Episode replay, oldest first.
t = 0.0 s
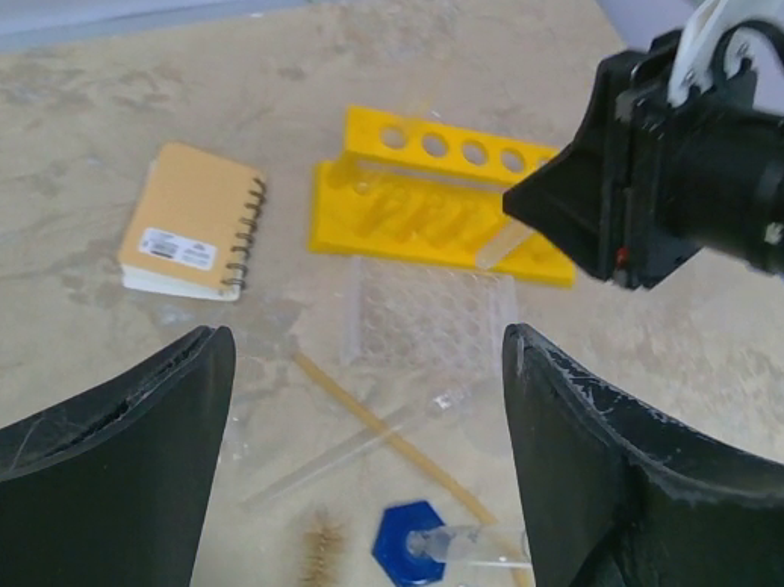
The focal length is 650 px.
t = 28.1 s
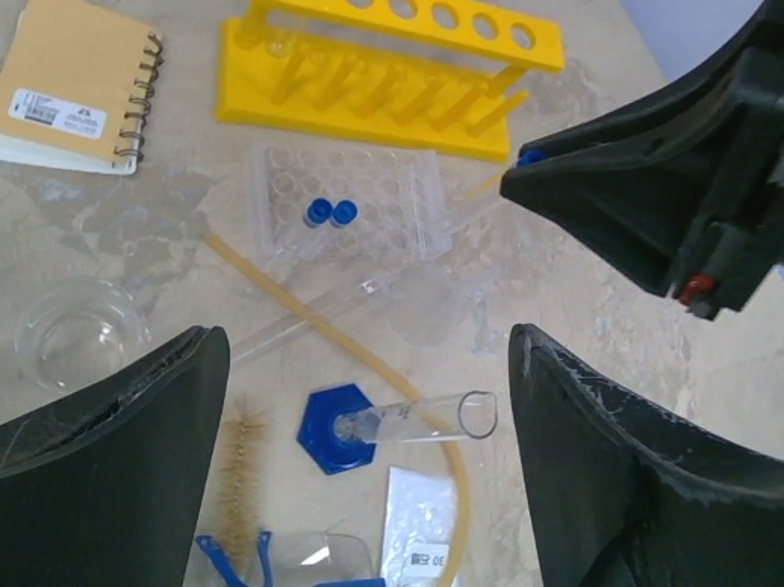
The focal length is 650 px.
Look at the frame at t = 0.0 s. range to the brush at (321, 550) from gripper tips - 329 mm
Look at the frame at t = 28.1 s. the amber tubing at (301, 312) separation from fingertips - 285 mm
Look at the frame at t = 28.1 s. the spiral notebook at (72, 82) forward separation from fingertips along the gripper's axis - 252 mm
